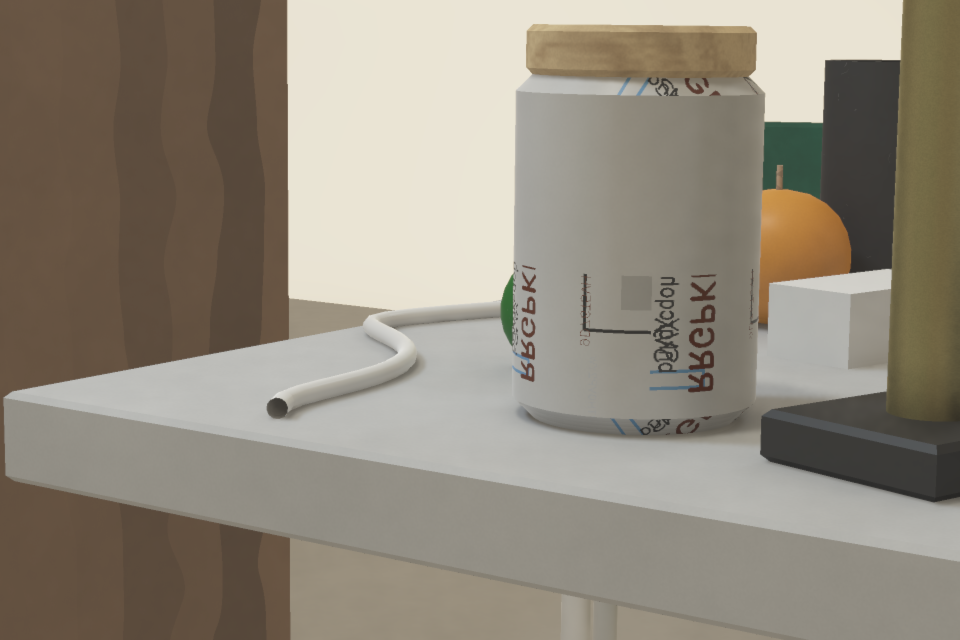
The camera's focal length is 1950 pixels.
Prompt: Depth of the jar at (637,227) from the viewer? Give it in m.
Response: 0.565

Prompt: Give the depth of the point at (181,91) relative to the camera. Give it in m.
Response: 1.167

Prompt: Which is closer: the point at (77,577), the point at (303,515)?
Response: point at (303,515)

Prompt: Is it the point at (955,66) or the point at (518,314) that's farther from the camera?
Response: point at (518,314)

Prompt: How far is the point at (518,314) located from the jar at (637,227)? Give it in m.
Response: 0.053

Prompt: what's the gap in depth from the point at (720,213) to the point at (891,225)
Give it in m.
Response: 0.236

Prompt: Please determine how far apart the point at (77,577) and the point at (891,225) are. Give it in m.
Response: 0.553

